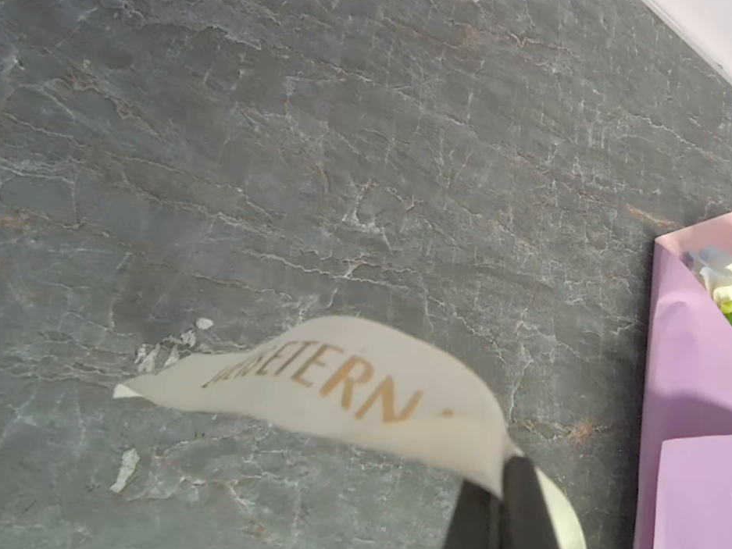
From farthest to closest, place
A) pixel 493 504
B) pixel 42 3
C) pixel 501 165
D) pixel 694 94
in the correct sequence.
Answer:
pixel 694 94 > pixel 501 165 > pixel 42 3 > pixel 493 504

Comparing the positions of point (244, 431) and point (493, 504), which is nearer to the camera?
point (493, 504)

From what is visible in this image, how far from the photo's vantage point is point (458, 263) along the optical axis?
0.353 metres

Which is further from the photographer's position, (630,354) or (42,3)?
(630,354)

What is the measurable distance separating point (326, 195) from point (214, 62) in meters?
0.096

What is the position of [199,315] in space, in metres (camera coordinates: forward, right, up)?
(0.310, -0.082, -0.018)

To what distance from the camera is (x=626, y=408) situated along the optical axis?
1.249 feet

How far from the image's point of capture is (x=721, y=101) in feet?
1.465

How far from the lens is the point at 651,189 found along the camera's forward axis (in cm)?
40.8

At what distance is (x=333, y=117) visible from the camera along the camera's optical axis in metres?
0.338

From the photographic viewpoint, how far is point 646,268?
15.70 inches

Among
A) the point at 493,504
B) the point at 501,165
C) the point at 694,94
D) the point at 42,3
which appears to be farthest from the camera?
the point at 694,94

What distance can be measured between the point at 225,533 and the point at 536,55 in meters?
0.355

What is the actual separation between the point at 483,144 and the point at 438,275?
9.7cm

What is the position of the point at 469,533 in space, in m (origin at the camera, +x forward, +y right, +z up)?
(0.079, 0.016, -0.034)

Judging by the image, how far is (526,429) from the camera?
0.356m

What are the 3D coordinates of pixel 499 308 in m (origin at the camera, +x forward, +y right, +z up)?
(0.359, 0.093, -0.022)

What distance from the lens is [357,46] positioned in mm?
347

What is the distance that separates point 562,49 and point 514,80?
6.1 centimetres

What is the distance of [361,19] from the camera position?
35.0 cm

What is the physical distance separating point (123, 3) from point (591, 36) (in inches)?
13.44

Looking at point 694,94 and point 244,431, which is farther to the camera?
point 694,94

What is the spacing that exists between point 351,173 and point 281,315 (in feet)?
0.294
